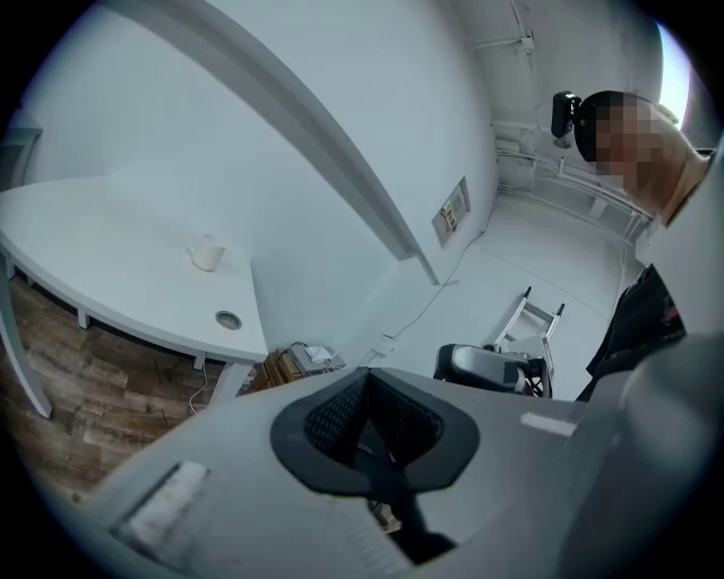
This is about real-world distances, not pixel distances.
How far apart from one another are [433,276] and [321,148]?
57.41 inches

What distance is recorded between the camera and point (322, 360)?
108.7 centimetres

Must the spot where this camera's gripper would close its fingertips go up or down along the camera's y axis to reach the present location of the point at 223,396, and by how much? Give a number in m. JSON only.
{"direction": "down", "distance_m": 0.260}

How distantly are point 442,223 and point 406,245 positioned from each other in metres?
0.381

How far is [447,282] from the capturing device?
1.832 m

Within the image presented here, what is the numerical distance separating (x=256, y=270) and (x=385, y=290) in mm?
973

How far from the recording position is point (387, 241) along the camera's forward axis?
4.098ft

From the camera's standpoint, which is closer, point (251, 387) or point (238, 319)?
point (238, 319)

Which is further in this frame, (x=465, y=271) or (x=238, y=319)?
(x=465, y=271)

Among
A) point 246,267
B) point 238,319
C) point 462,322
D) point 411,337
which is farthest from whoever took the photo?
point 411,337

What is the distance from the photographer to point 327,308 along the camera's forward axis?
1208mm

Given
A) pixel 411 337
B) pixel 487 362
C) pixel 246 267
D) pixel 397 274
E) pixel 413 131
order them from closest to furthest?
pixel 487 362 → pixel 246 267 → pixel 413 131 → pixel 397 274 → pixel 411 337

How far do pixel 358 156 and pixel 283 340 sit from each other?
1.200 meters

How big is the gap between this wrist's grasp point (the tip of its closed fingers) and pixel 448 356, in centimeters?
6.5

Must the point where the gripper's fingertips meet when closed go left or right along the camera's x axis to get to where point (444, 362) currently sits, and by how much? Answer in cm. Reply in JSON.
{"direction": "right", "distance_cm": 5.9}

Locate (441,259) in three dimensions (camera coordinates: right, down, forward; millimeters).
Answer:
(733, -240, 1559)

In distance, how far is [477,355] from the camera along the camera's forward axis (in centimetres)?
12.5

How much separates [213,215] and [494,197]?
8.908ft

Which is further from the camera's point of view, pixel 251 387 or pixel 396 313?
pixel 396 313

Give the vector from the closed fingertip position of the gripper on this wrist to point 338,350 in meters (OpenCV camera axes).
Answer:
(-0.257, 0.562, 1.423)

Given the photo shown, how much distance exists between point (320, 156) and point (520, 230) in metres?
2.199

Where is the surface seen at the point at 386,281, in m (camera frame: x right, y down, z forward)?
(0.176, -0.029, 1.435)

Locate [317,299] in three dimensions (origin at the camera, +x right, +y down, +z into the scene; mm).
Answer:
(-321, 98, 1114)

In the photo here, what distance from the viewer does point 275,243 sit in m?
0.787

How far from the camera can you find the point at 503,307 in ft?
4.733

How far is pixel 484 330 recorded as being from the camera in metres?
1.469

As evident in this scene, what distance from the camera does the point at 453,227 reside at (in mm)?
1487
